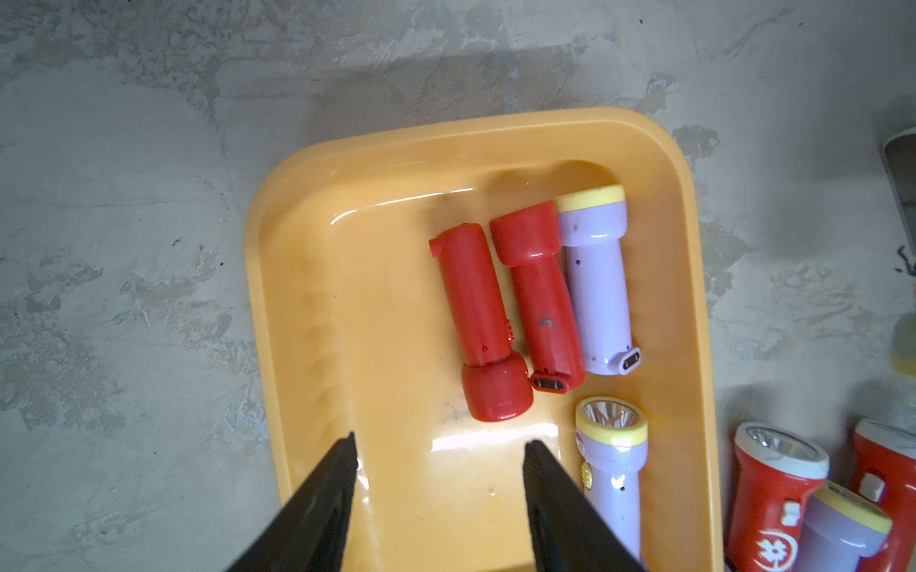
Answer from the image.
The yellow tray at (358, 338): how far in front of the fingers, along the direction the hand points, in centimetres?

13.3 cm

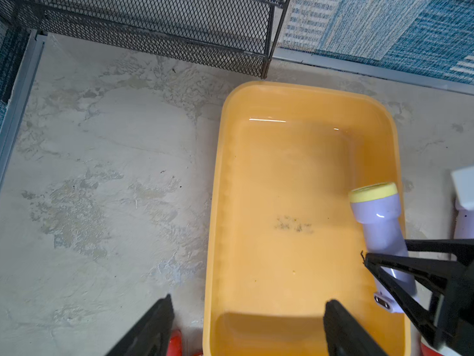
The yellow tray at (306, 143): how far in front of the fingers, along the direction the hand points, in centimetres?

28.9 cm

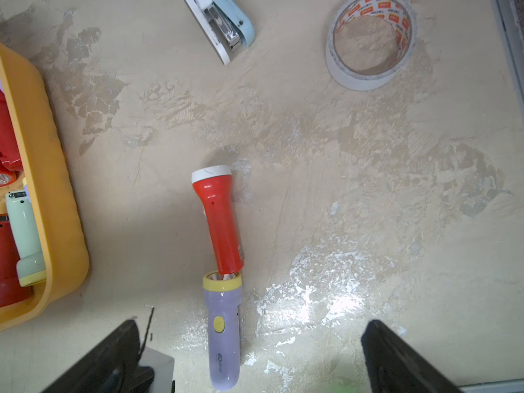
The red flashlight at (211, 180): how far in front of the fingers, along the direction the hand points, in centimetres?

17.9 cm

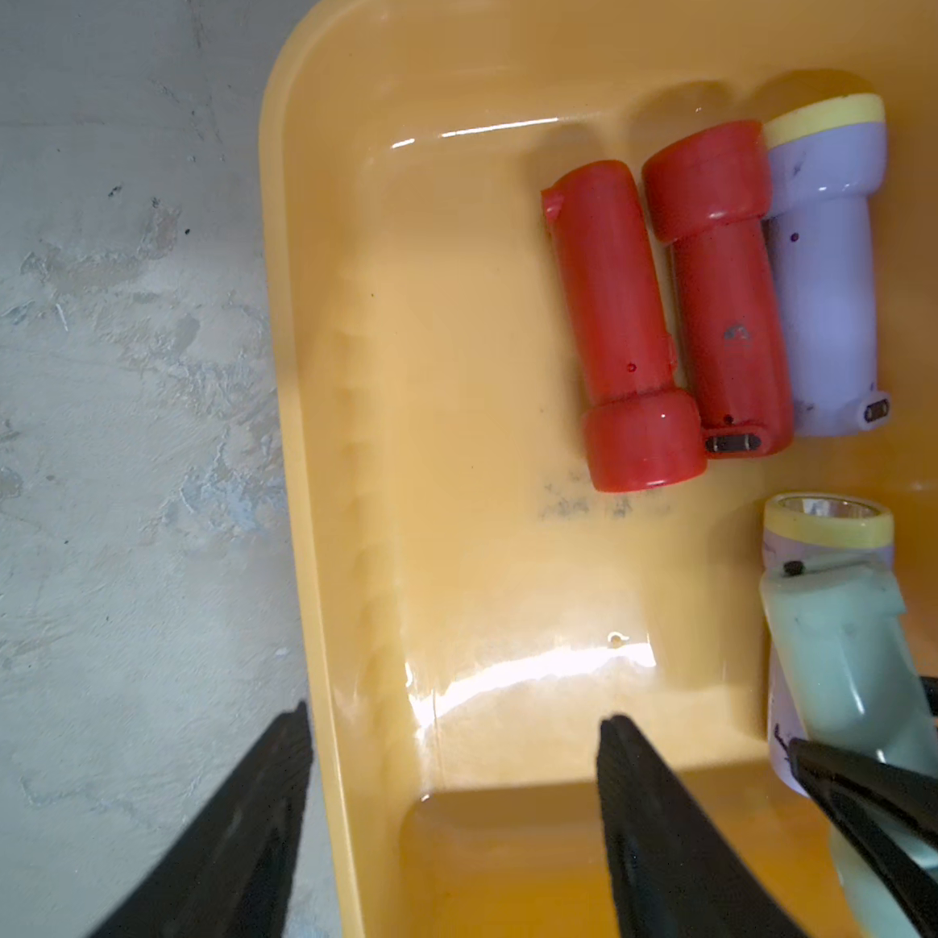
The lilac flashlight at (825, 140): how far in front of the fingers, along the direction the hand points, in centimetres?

16.5 cm

